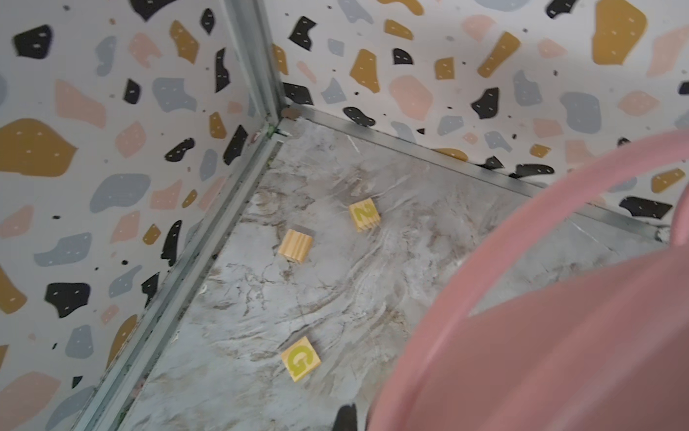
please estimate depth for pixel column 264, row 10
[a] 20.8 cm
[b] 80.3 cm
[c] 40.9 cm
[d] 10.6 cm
[c]
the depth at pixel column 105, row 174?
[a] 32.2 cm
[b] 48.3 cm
[a]
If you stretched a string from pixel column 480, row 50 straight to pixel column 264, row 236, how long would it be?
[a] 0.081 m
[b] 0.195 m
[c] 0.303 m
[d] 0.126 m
[c]
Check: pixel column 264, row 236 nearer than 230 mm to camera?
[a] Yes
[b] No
[b]
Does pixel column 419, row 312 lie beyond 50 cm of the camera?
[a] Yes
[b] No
[b]
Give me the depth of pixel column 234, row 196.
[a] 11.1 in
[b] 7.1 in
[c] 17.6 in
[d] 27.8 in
[c]
